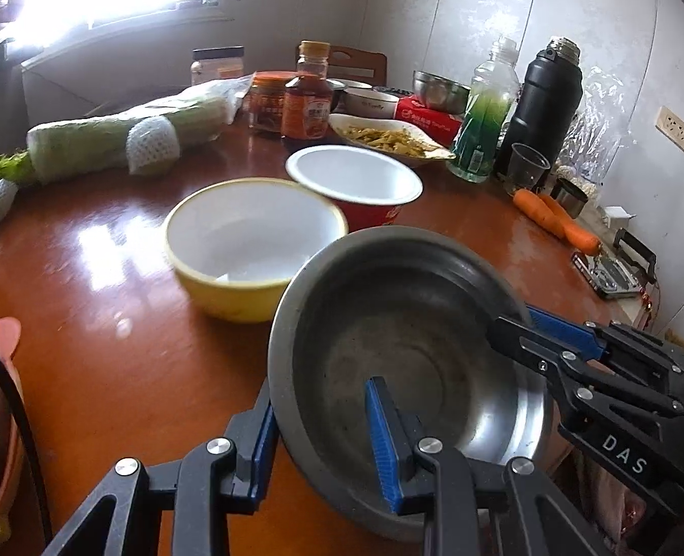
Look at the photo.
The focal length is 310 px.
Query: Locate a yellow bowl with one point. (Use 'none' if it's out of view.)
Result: (254, 245)
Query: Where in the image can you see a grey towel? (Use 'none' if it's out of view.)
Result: none
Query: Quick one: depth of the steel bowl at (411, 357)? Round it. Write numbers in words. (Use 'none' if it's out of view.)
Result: six inches
